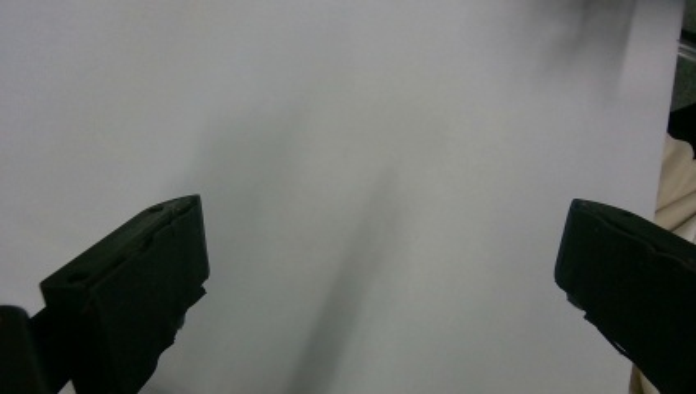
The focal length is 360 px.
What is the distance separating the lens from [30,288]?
193mm

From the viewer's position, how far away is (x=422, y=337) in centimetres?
19.9

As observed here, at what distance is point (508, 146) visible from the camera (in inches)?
9.41

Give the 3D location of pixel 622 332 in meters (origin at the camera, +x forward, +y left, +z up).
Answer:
(0.071, -0.055, -0.027)

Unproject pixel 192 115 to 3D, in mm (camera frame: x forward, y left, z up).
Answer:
(230, 101, 53)

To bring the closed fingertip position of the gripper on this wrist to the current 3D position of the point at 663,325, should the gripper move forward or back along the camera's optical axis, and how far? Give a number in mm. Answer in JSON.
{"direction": "back", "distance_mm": 50}

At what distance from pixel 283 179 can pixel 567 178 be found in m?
0.19

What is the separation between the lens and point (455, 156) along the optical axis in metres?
0.23

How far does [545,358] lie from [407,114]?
0.17 metres

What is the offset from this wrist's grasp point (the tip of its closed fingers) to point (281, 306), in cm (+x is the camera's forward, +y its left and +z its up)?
(8.6, 4.7, -5.3)

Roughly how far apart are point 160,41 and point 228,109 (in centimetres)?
7.3

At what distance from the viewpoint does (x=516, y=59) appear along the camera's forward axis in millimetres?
262

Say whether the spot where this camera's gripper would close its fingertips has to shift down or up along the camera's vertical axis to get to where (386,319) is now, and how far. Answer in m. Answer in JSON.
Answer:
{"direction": "down", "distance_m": 0.061}

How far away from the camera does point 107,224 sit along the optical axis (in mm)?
206

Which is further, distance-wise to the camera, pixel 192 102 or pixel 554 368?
pixel 192 102

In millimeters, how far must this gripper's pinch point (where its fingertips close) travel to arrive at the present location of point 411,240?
108

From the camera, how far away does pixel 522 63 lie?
0.26m

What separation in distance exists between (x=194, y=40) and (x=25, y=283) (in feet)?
0.59

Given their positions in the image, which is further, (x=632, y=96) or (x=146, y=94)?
(x=632, y=96)

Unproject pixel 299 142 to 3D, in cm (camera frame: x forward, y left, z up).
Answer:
(23.0, 3.1, 3.6)

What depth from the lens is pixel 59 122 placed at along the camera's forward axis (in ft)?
0.73

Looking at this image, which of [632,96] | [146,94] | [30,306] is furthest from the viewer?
[632,96]

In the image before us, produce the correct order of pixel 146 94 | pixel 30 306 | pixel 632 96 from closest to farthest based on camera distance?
pixel 30 306 < pixel 146 94 < pixel 632 96

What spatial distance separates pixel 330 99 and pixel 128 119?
0.428 ft

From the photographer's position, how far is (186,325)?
193 mm

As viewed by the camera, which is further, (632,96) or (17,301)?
(632,96)

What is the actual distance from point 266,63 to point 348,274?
0.15 m
